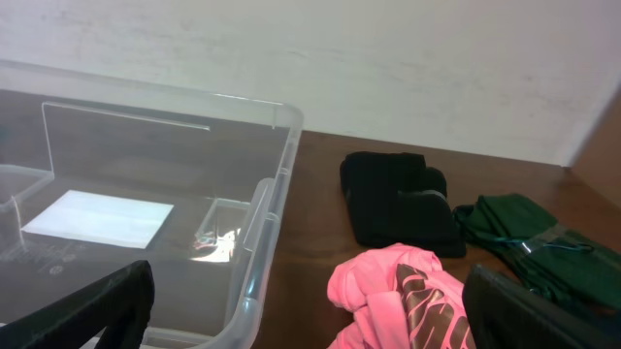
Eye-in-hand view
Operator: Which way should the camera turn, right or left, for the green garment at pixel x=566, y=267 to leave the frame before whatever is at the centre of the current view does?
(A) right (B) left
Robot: B
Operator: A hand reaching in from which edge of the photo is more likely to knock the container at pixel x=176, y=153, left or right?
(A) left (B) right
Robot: A
